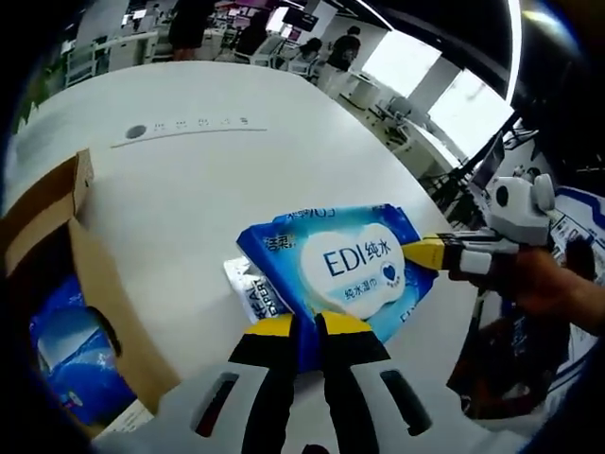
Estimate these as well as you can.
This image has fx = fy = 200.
Input: Measured from the camera, is the wipes pack at column 345, row 268 farther than the small packet at column 249, row 284?
Output: No.
Input: Out of the spot at column 156, row 216 and the spot at column 221, row 82, which one is the farther away?
Output: The spot at column 221, row 82.
Input: What margin of depth does the spot at column 452, row 301 have over the spot at column 172, row 262?
Output: 152 mm.
